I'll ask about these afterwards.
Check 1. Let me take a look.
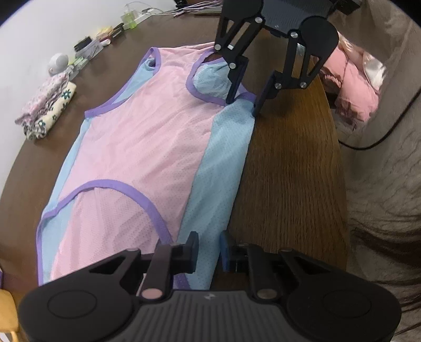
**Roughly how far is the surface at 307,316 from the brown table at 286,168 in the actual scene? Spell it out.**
Seventeen centimetres

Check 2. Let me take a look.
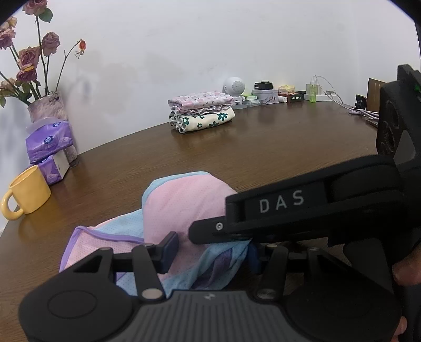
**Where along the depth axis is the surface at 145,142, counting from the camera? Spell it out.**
Fifty-one centimetres

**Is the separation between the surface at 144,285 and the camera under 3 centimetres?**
Nope

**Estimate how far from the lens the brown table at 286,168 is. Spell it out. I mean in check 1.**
Nineteen centimetres

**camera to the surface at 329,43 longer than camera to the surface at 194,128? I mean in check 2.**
Yep

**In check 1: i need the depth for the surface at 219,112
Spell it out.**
Twenty-three centimetres

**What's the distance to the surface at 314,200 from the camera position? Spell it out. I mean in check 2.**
Six centimetres

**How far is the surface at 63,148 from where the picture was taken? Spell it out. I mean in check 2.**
Thirty-nine centimetres

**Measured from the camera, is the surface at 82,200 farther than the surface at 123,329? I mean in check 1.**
Yep

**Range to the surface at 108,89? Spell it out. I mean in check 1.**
Thirty-five centimetres

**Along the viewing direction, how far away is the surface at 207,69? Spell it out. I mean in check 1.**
Twenty-eight centimetres

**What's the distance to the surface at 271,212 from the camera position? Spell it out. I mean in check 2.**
Eight centimetres

